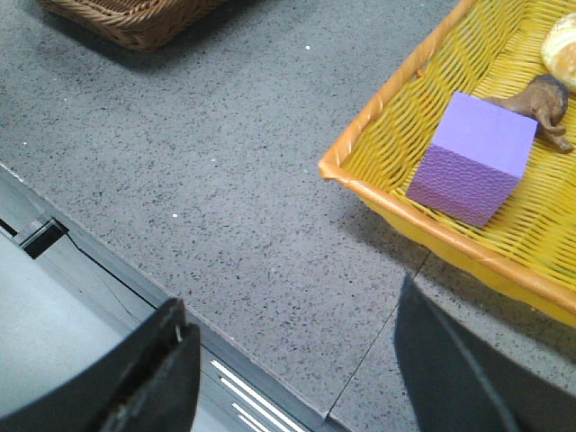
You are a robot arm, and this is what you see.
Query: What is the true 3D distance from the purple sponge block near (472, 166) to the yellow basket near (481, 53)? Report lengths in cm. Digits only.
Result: 19.2
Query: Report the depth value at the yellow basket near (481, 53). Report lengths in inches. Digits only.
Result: 16.7
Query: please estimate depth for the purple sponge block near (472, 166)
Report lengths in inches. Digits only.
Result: 11.3
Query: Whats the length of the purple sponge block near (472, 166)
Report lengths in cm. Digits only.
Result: 8.2
